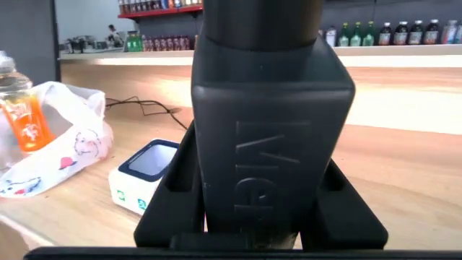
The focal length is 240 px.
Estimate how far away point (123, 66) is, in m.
0.80
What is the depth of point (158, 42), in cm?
207.7
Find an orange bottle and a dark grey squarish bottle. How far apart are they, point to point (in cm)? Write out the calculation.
Orange bottle: pixel (19, 105), depth: about 49.2 cm
Dark grey squarish bottle: pixel (273, 90), depth: about 4.9 cm
Difference across the image: about 44.8 cm
Depth difference = 49.2 - 4.9 = 44.3 cm
Straight-line distance = sqrt(difference across the image^2 + depth difference^2) = sqrt(44.8^2 + 44.3^2) = 63.0 cm
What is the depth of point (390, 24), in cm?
165.8
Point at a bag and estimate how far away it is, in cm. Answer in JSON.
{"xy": [73, 104], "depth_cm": 52.8}
